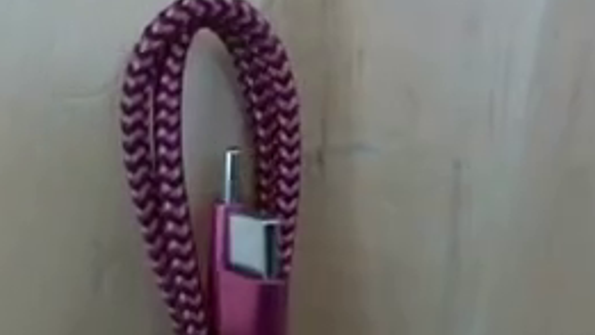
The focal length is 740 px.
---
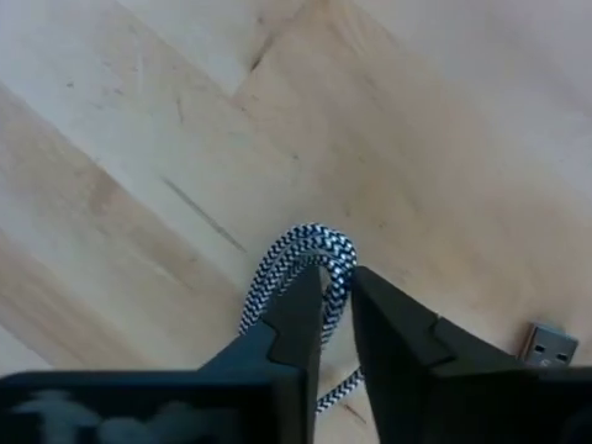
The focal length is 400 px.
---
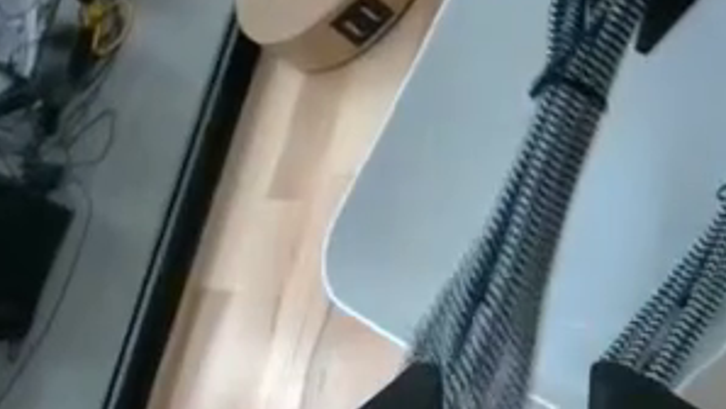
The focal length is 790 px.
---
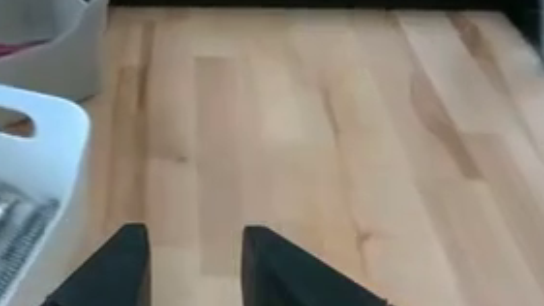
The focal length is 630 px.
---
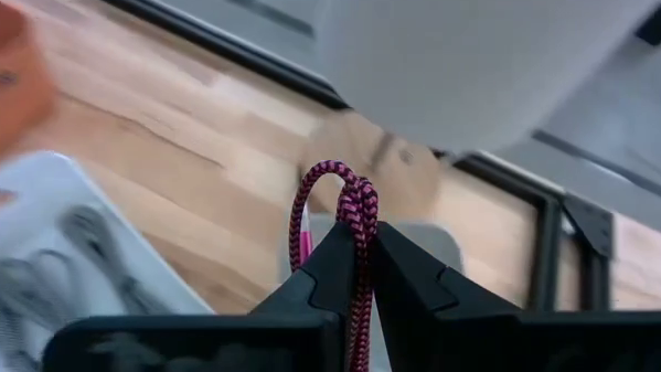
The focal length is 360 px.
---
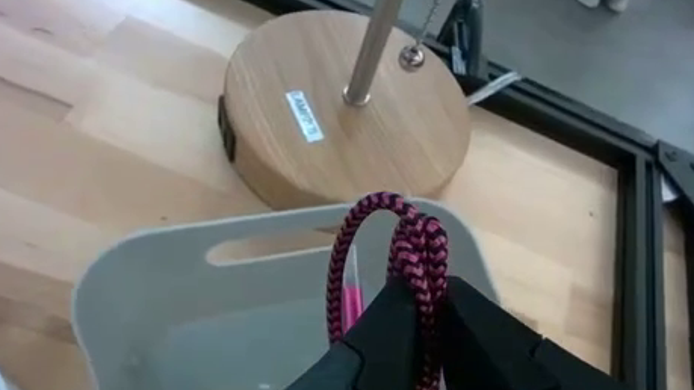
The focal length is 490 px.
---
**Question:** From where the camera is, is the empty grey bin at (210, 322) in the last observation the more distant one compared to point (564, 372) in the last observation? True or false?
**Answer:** true

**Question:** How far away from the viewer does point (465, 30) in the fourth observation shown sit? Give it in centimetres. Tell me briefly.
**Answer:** Roughly 56.8 cm.

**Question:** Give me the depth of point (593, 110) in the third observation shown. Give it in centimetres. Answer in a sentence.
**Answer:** I'd say 17.0 cm.

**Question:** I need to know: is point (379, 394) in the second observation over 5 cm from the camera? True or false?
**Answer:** true

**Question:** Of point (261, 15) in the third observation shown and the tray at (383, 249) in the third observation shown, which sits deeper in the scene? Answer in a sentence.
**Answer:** The more distant is point (261, 15) in the third observation shown.

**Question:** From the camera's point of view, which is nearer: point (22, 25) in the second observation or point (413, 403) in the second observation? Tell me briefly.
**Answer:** Going with point (413, 403) in the second observation.

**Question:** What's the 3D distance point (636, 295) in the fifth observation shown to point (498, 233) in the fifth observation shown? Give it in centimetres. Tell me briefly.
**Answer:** approx 15.8 cm

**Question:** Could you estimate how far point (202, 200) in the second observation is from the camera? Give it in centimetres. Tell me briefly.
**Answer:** Roughly 13.0 cm from the viewpoint.

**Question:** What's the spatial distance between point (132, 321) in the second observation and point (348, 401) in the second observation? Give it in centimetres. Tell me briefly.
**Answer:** Just about 7.9 cm.

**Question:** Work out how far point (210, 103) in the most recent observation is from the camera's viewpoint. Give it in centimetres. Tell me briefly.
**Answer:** Roughly 29.8 cm from the viewpoint.

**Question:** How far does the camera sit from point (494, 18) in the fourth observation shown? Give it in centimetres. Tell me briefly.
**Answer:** Around 59.0 cm.

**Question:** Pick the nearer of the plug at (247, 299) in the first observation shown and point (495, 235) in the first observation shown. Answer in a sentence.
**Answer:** The nearer one is the plug at (247, 299) in the first observation shown.

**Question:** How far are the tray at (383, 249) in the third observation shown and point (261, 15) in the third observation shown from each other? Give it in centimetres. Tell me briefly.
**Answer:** approx 23.0 cm

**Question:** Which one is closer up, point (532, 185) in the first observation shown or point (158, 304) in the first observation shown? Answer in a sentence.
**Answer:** Point (158, 304) in the first observation shown sits closer.

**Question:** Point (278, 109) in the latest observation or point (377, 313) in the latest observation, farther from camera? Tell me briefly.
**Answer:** Probably point (278, 109) in the latest observation.

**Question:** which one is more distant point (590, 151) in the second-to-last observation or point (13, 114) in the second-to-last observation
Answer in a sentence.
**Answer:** Point (590, 151) in the second-to-last observation is the more distant one.

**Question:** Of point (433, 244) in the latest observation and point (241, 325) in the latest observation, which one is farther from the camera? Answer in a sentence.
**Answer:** It's point (241, 325) in the latest observation.

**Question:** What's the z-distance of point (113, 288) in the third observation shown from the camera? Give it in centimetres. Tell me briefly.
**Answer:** 240.5 cm from the camera.

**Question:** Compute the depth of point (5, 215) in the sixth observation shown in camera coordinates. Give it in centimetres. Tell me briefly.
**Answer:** Approximately 24.0 cm.

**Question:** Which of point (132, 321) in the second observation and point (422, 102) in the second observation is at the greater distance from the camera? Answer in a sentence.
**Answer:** Point (132, 321) in the second observation is more distant.

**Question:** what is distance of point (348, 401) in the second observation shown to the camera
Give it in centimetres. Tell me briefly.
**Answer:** Roughly 13.2 cm from the viewpoint.

